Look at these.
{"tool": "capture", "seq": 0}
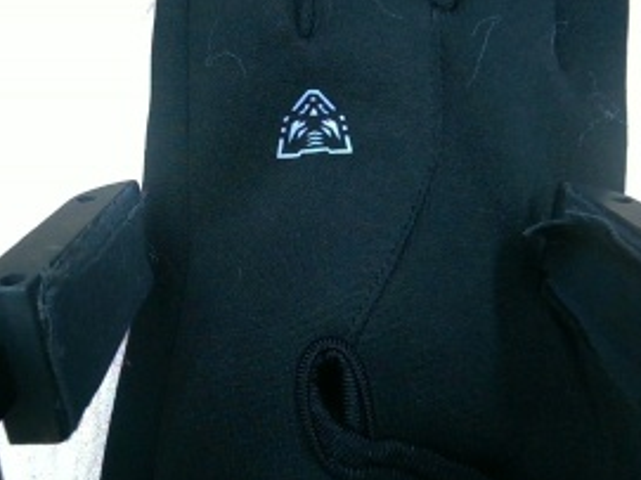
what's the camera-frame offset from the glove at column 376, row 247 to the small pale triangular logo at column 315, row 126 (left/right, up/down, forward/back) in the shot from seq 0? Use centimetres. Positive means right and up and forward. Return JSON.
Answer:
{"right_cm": -1.1, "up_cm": 2.4, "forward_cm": 0.8}
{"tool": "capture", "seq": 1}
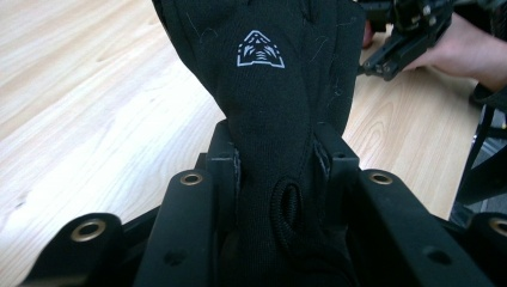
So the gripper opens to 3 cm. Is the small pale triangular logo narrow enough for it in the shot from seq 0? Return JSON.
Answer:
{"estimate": true}
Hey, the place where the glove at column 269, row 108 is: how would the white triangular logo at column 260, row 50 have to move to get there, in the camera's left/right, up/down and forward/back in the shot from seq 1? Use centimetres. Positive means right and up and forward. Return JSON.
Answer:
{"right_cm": 0.3, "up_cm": -2.2, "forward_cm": -0.5}
